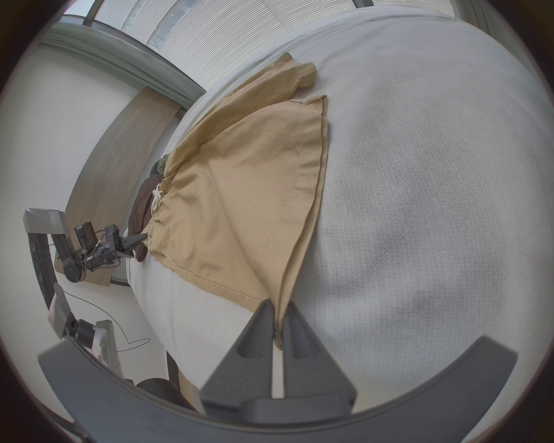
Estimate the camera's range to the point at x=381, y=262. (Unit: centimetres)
7.4
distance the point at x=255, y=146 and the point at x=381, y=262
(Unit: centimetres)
15.7
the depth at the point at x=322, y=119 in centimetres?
12.2
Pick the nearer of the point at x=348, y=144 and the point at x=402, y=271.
point at x=402, y=271
